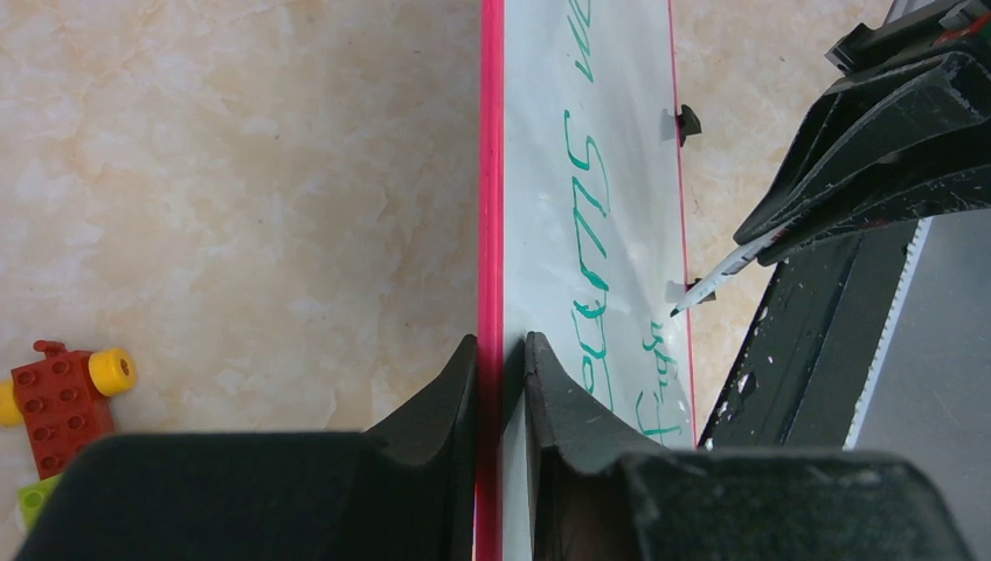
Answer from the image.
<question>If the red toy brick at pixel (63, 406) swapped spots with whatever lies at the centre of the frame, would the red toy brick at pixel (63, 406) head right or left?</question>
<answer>right</answer>
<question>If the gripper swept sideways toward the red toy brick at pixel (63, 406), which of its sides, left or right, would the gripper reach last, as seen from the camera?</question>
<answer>left</answer>
